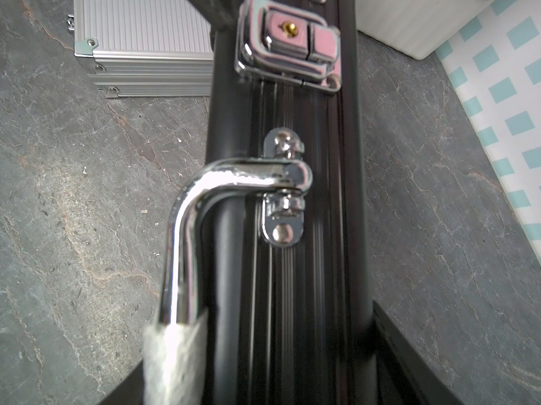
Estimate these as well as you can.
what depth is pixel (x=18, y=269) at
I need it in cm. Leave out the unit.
23.1
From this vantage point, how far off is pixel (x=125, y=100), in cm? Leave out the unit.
27.9
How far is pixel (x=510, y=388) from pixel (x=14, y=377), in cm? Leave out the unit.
59.7
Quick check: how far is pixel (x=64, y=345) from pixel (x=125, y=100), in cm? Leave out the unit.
24.9
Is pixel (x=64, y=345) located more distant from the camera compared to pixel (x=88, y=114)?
no
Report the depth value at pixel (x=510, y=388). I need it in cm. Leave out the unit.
33.2
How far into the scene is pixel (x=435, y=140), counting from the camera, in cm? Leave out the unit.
37.9
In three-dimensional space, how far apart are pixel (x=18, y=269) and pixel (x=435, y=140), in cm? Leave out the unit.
56.6
